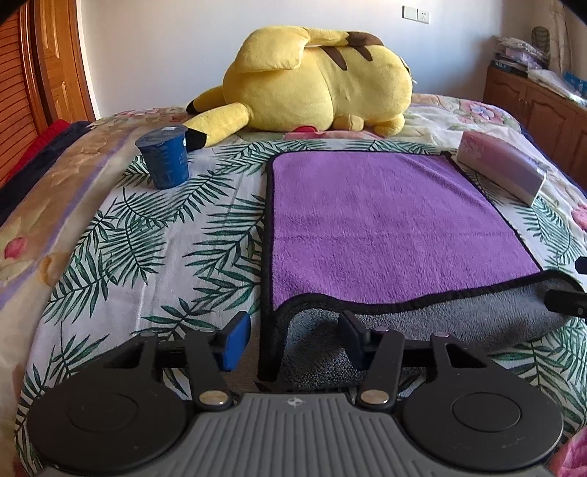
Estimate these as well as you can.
> How far from the camera would you say the spot at pixel [454, 76] is?
A: 81 inches
B: 48 inches
C: 29 inches
D: 135 inches
B
> I want the one farther from the camera, the spot at pixel [208, 75] or the spot at pixel [257, 259].
A: the spot at pixel [208, 75]
B: the spot at pixel [257, 259]
A
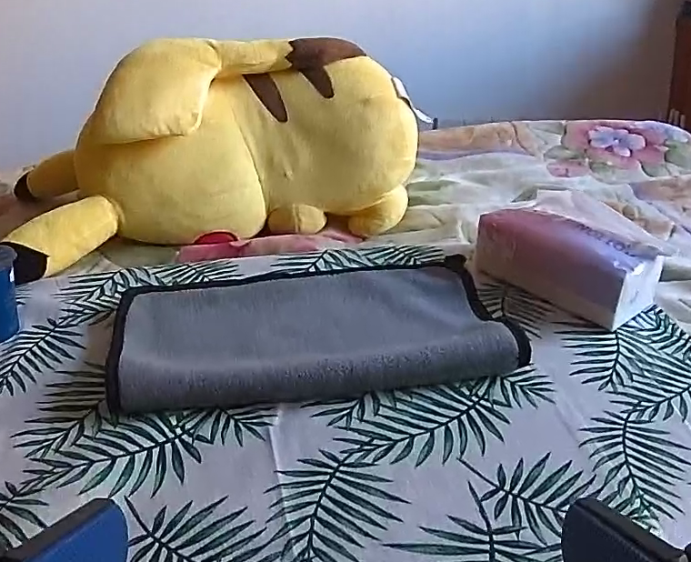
> How far from the camera would you say the spot at pixel [279, 462] is?
A: 16 inches
B: 8 inches
C: 11 inches
D: 6 inches
A
> I want the one farther from the camera, the spot at pixel [463, 541] or the spot at pixel [666, 426].
A: the spot at pixel [463, 541]
B: the spot at pixel [666, 426]
B
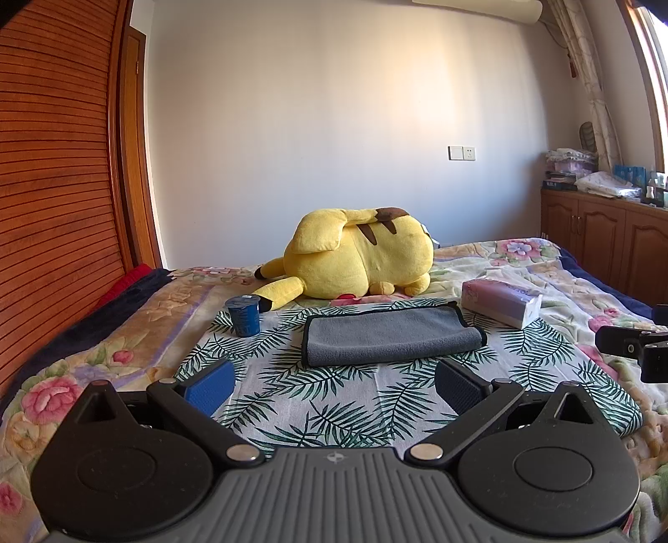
> How far from the camera would you say the spot at pixel [274, 87] is?
A: 29 inches
B: 15 inches
C: 59 inches
D: 119 inches
C
> I want the one farther from the camera, the spot at pixel [278, 389] or the spot at pixel [389, 337].
A: the spot at pixel [278, 389]
B: the spot at pixel [389, 337]
B
